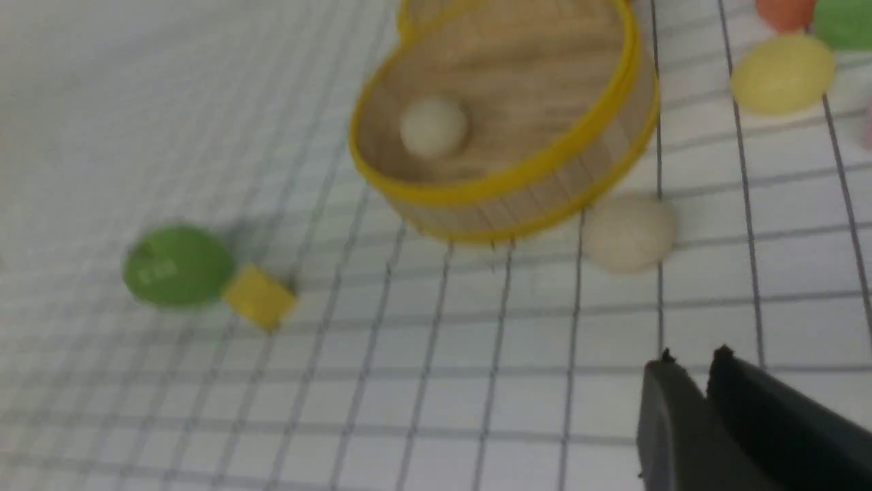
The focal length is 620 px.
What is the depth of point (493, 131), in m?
0.442
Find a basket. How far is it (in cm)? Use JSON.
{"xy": [543, 63], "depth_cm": 45.5}
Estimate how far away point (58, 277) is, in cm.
75.2
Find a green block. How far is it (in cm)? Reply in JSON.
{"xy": [846, 28], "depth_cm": 36.4}
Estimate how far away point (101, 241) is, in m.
0.739
